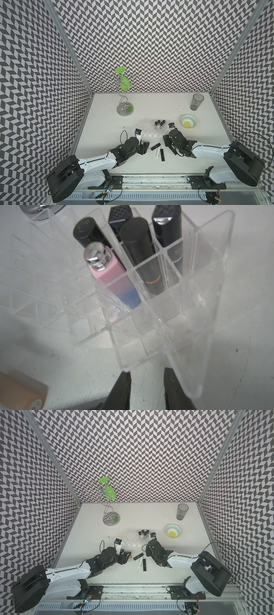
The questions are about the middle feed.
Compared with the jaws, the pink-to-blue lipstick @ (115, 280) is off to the left.
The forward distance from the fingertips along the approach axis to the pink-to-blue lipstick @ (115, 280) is 30 mm.
